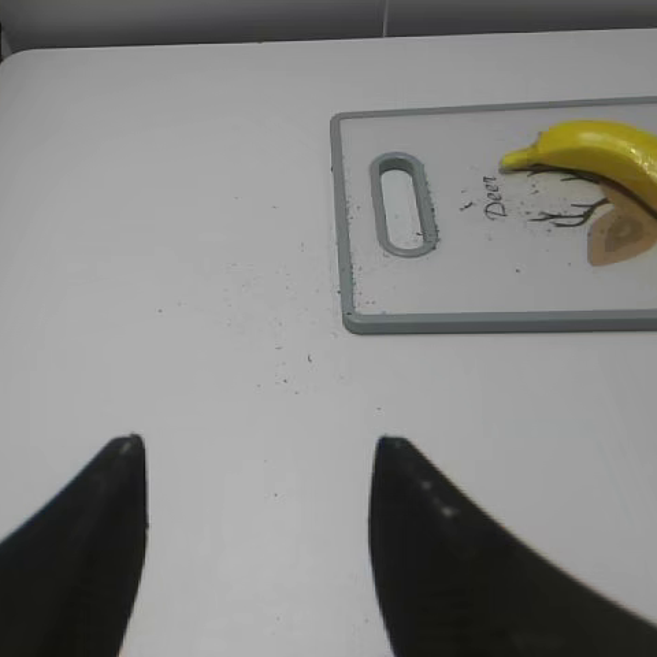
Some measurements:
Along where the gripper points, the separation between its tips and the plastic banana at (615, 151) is 36 cm.
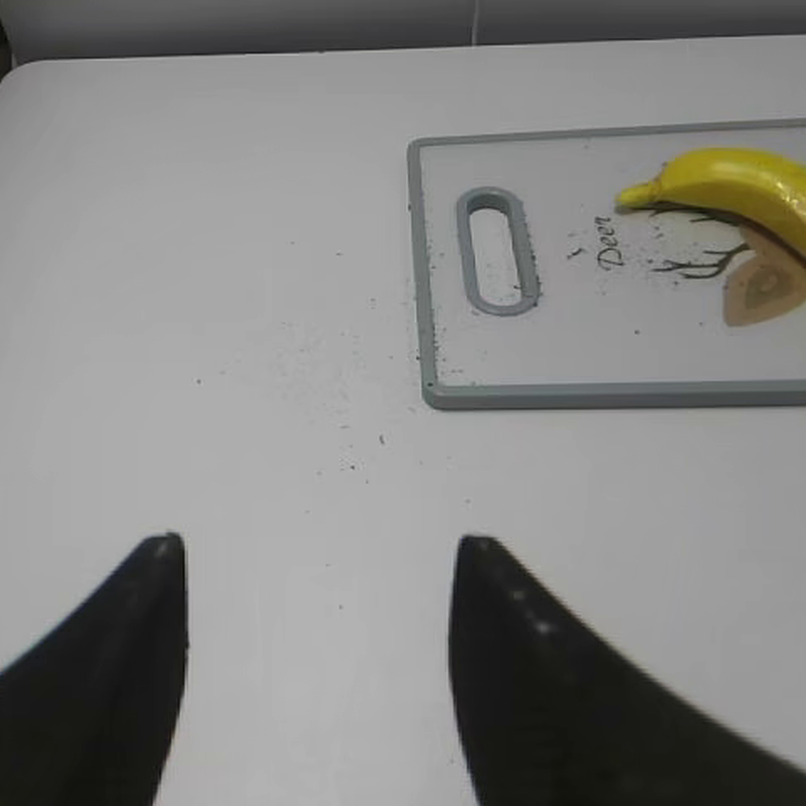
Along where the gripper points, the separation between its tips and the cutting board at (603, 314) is 33 cm.
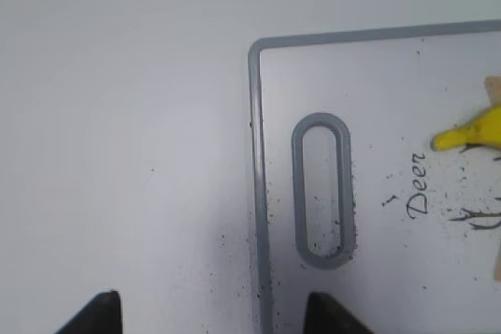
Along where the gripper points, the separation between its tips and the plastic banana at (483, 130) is 19 cm.
